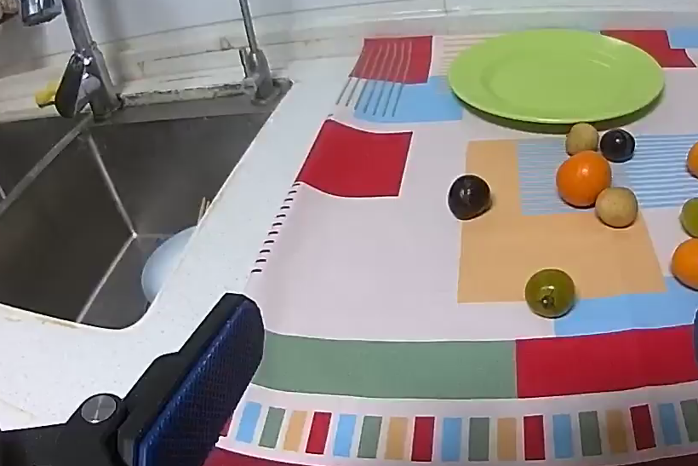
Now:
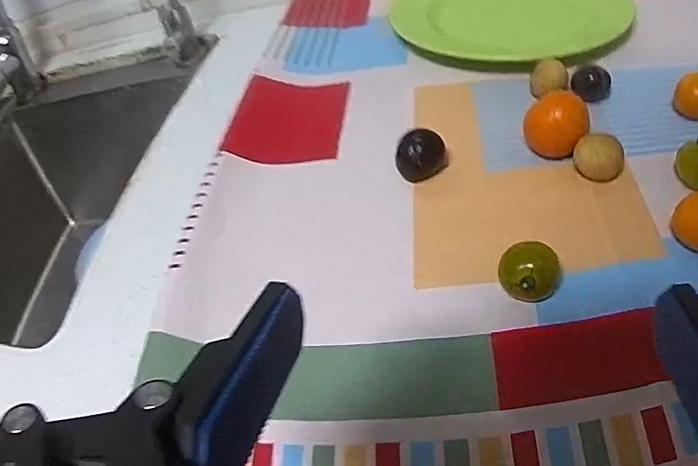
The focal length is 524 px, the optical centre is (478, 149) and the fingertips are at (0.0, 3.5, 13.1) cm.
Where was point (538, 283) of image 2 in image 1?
[556, 302]
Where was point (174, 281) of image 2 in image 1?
[256, 283]
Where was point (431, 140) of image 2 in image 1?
[478, 185]
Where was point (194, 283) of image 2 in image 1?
[273, 286]
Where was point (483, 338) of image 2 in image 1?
[509, 343]
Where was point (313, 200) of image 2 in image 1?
[376, 228]
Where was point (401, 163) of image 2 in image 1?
[453, 202]
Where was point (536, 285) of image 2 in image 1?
[555, 304]
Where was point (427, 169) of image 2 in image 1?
[474, 209]
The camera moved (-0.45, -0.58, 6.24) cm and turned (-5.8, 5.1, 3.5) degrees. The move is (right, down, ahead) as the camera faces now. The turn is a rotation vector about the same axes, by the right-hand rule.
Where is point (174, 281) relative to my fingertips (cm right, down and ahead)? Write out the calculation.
In image 1: (256, 283)
Lens distortion: too large to triangulate
Estimated depth ~ 23.0 cm
Right of the camera ~ -15.5 cm
Down from the camera ~ 6.8 cm
Offset = (right, down, depth) - fingertips = (-15.5, 6.8, 23.0) - (0.0, 3.5, 13.1) = (-15.5, 3.3, 9.9) cm
Would the fingertips close on that exact spot? no
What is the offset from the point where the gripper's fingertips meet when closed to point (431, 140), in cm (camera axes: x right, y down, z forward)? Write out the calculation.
In image 1: (478, 185)
Lens distortion: small
Corrected for the turn = (478, 185) rotated by (5.8, -5.1, -3.5) degrees = (432, 133)
Parallax in y = 133 - 140 = -7 px, too small to triangulate
Estimated depth ~ 29.4 cm
Right of the camera = (x - centre x) * depth / focal length = (431 - 478) * 29.4 / 524 = -2.6 cm
Down from the camera = (y - centre y) * depth / focal length = (140 - 149) * 29.4 / 524 = -0.5 cm
Offset = (right, down, depth) - fingertips = (-2.6, -0.5, 29.4) - (0.0, 3.5, 13.1) = (-2.6, -4.0, 16.3) cm
Would the fingertips close on that exact spot? no
